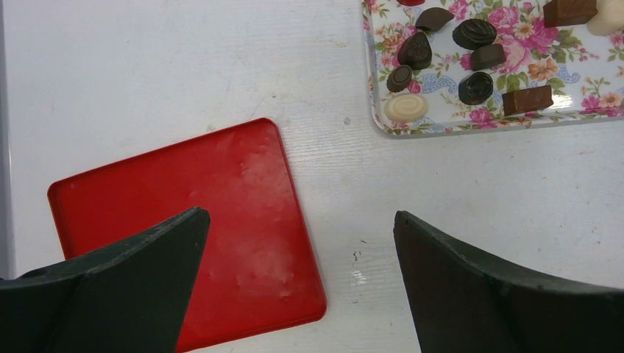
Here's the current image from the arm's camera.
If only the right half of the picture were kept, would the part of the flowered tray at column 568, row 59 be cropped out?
No.

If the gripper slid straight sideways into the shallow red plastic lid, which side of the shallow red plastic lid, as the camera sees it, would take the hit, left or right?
Right.

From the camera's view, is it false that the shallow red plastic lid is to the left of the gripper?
No.

